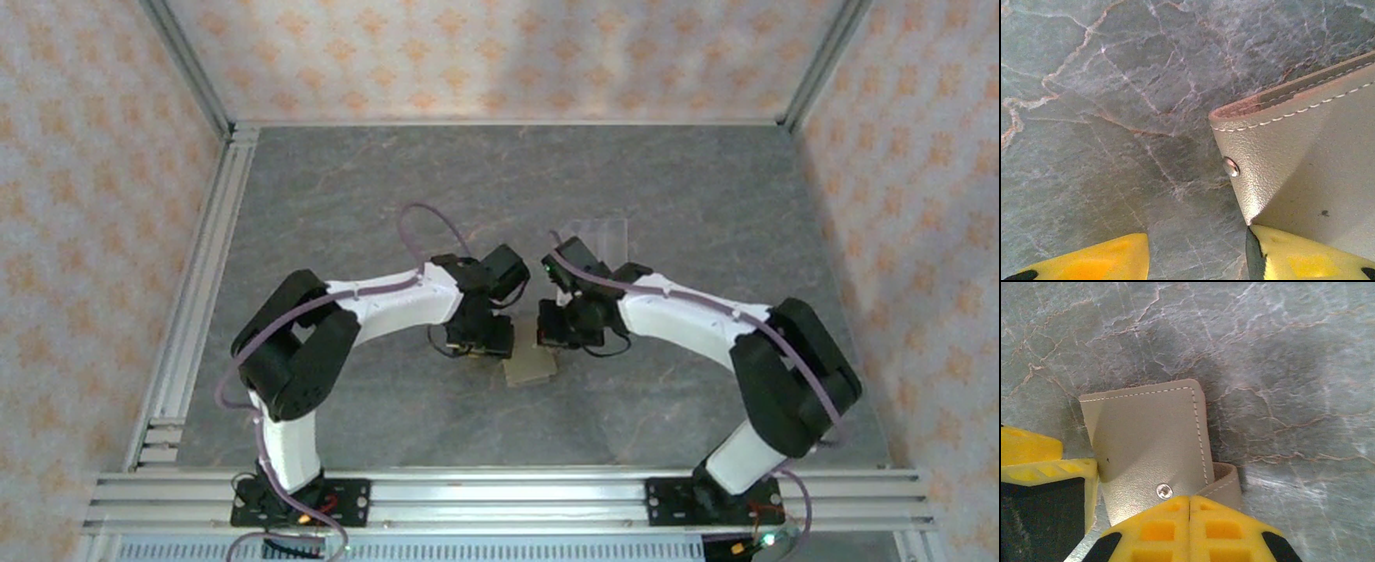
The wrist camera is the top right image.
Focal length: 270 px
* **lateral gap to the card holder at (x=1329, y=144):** right: 1.3 inches
